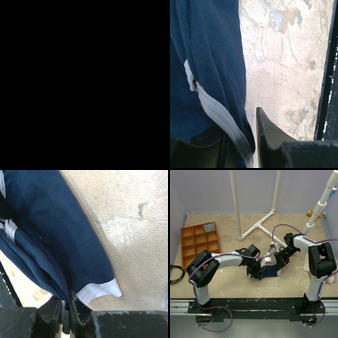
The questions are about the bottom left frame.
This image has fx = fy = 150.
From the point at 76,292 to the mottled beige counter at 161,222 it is 11 cm.
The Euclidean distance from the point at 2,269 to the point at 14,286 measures 4 cm.
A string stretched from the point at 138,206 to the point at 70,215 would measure 6 cm.
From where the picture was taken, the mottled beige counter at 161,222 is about 12 cm away.
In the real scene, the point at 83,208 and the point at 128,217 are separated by 4 cm, point to point.
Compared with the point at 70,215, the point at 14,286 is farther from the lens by 12 cm.
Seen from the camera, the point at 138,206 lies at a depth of 12 cm.
